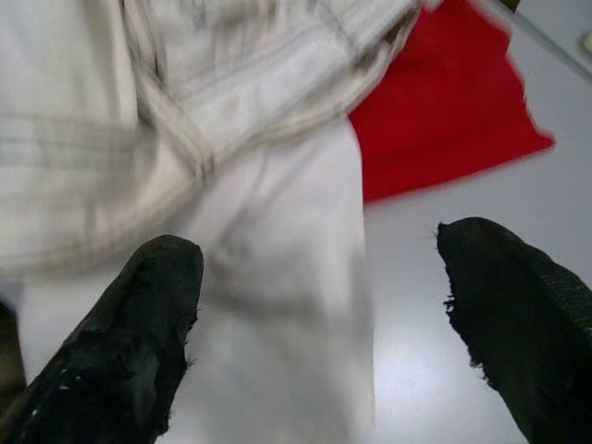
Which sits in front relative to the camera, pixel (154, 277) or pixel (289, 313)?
Pixel (154, 277)
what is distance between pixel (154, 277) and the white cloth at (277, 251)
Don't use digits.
One hundred twenty-nine millimetres
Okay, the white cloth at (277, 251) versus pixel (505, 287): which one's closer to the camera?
Pixel (505, 287)
